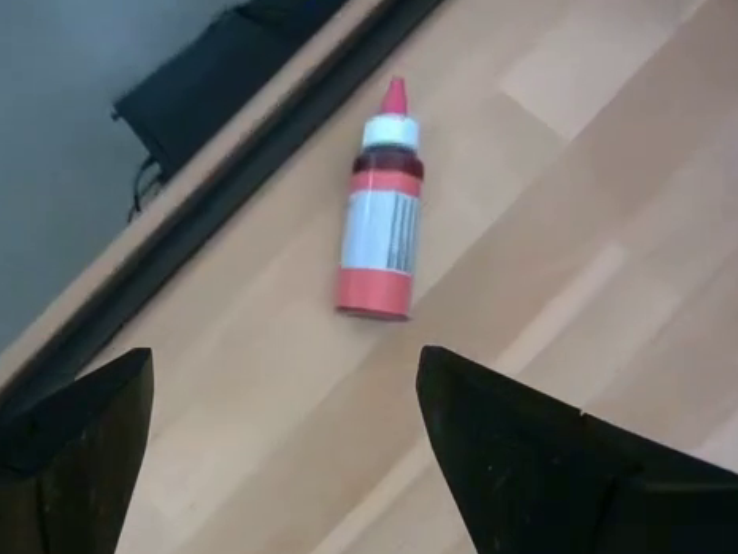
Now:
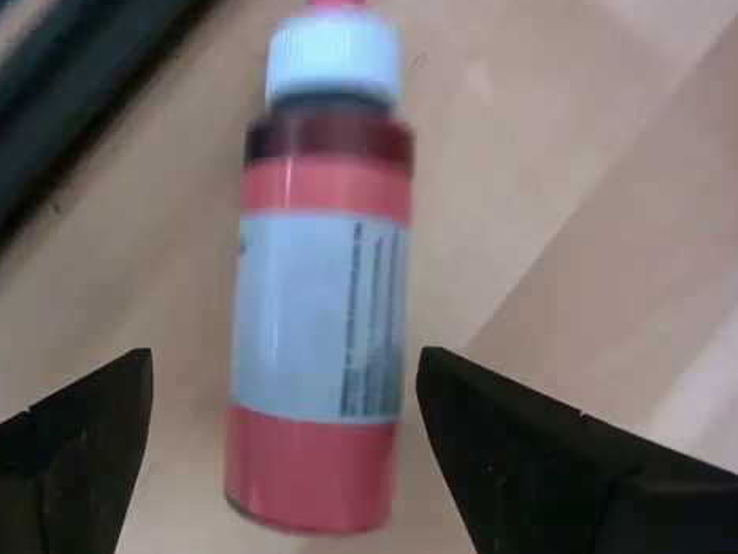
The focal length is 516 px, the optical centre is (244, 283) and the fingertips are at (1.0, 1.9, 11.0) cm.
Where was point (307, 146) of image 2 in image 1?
[379, 167]
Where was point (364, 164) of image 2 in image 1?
[402, 175]
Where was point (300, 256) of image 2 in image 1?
[374, 208]
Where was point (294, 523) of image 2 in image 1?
[365, 309]
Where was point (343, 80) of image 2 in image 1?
[396, 142]
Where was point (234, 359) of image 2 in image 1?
[343, 249]
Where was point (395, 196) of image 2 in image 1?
[415, 188]
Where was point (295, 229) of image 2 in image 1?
[373, 198]
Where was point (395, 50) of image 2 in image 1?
[418, 132]
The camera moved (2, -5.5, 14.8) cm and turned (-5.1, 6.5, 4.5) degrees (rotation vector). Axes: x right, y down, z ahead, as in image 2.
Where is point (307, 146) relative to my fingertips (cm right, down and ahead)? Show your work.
Match in image 1: (379, 167)
Lens distortion: small
With the camera's turn undone = (379, 167) rotated by (5.1, -6.5, -4.5) degrees = (309, 113)
Parallax in y = 113 - 146 = -33 px
Pixels from centre = 113 - 283 = -170 px
Depth = (focal length * move down - pixels from centre * move ahead) / parallax = (516 * (-5.5) - (-170) * 14.8) / (-33) = (-2838 - (-2516)) / (-33) = -322 / (-33) = 9.8 cm
Right of the camera = (x - centre x) * depth / focal length = (307 - 244) * 9.8 / 516 = 1.2 cm
Down from the camera = (y - centre y) * depth / focal length = (146 - 283) * 9.8 / 516 = -2.6 cm
Offset = (right, down, depth) - fingertips = (1.2, -2.6, 9.8) - (1.0, 1.9, 11.0) = (0.2, -4.5, -1.2) cm
Between the fingers? no
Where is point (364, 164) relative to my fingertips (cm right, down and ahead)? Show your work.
Match in image 1: (402, 175)
Lens distortion: small
With the camera's turn undone = (402, 175) rotated by (5.1, -6.5, -4.5) degrees = (332, 120)
Parallax in y = 120 - 164 = -44 px
Pixels from centre = 120 - 283 = -163 px
Depth = (focal length * move down - pixels from centre * move ahead) / parallax = (516 * (-5.5) - (-163) * 14.8) / (-44) = (-2838 - (-2412.4)) / (-44) = -425.6 / (-44) = 9.7 cm
Right of the camera = (x - centre x) * depth / focal length = (364 - 244) * 9.7 / 516 = 2.3 cm
Down from the camera = (y - centre y) * depth / focal length = (164 - 283) * 9.7 / 516 = -2.2 cm
Offset = (right, down, depth) - fingertips = (2.3, -2.2, 9.7) - (1.0, 1.9, 11.0) = (1.3, -4.1, -1.3) cm
Between the fingers? no
